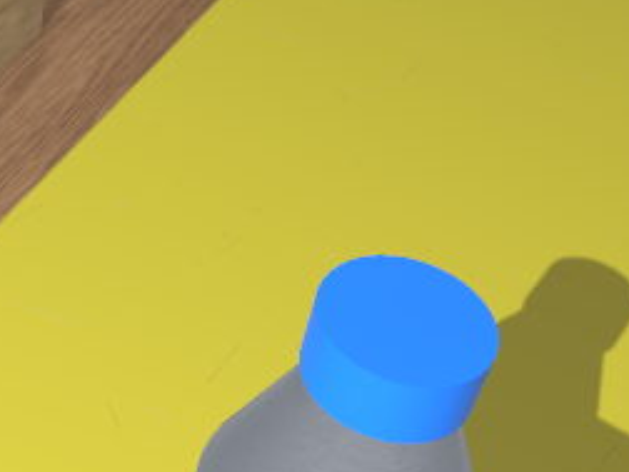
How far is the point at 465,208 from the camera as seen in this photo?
500mm

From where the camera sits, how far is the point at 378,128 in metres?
0.529

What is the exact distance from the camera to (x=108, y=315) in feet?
1.356

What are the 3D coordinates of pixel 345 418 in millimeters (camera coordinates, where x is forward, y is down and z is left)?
(202, 29, -5)

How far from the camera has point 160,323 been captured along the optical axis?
1.364ft

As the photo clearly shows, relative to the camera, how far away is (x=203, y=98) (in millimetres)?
519

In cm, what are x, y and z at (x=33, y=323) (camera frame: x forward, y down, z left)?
(40.3, 2.8, 9.0)

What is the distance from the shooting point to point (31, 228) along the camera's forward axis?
43.7 cm

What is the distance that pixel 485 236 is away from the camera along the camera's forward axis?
489 millimetres

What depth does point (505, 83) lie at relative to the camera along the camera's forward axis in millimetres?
578

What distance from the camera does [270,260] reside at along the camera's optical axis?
1.481ft
